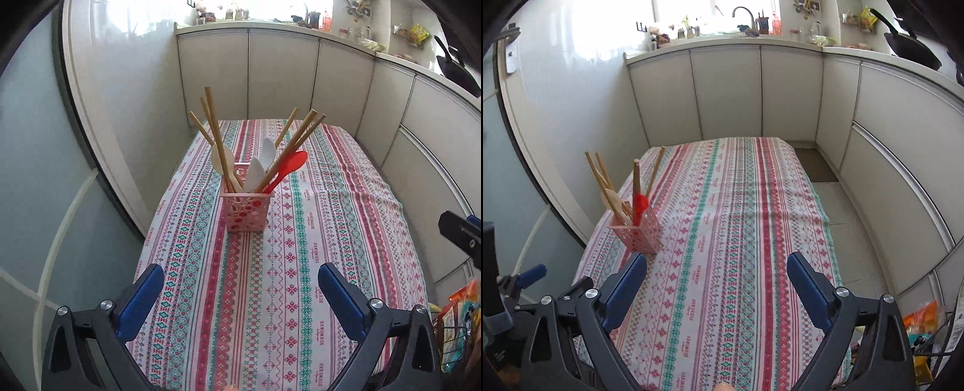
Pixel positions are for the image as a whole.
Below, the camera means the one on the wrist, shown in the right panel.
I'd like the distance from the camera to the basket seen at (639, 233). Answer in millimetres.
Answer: Approximately 324 mm.
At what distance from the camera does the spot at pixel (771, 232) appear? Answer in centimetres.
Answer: It's about 39.3 cm away.
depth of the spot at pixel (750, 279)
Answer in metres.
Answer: Close to 0.323 m.
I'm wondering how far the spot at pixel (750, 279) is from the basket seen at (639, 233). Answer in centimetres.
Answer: Roughly 22.6 cm in a straight line.
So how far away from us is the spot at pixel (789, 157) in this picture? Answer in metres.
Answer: Estimated at 0.597 m.
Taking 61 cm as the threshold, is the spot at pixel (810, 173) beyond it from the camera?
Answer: Yep.
